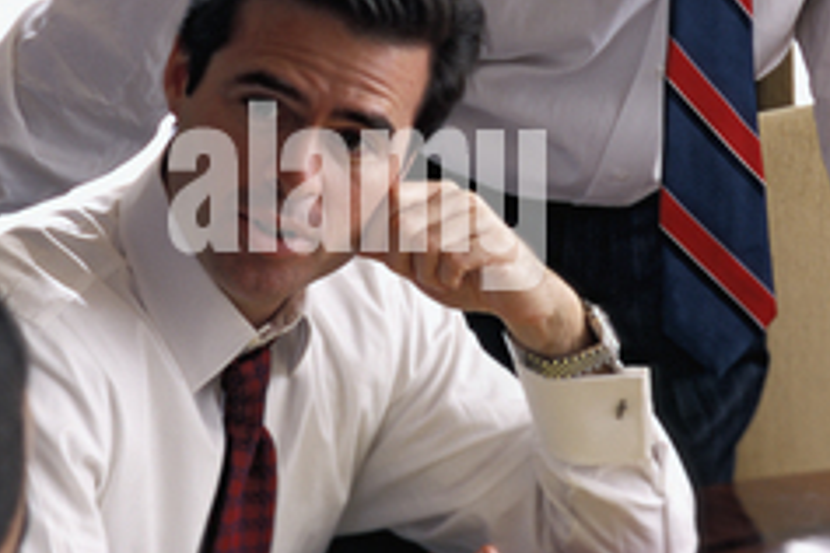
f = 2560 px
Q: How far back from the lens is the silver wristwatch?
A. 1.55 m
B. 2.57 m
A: A. 1.55 m
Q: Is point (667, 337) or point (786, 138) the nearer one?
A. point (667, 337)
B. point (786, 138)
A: A. point (667, 337)
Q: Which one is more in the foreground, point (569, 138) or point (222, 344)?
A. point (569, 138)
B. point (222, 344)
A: B. point (222, 344)
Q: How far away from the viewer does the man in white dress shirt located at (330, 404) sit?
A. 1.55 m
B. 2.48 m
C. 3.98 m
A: A. 1.55 m
